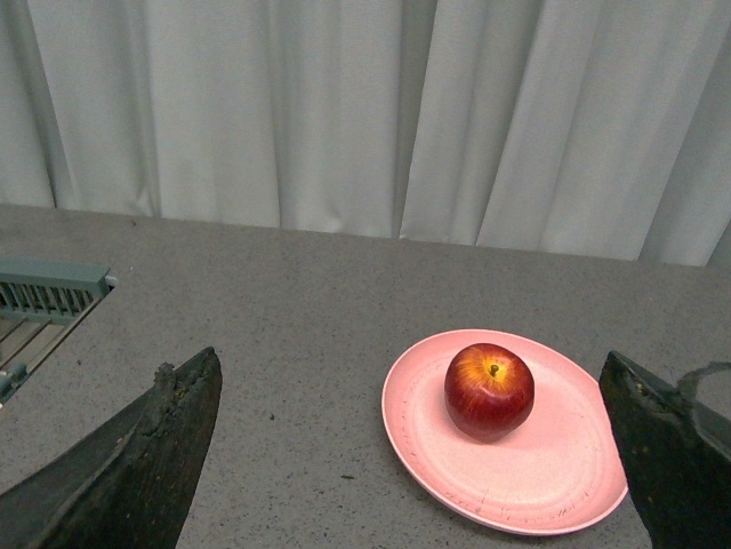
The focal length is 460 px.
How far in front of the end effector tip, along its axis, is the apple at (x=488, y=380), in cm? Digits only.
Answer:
21.8
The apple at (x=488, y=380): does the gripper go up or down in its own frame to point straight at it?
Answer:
down
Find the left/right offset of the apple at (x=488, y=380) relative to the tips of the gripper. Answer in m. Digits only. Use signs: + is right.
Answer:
+0.096
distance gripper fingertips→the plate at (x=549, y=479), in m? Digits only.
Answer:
0.357
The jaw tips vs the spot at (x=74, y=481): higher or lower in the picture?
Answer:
higher
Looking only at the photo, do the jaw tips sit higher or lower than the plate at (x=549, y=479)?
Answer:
higher
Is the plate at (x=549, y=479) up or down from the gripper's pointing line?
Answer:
down
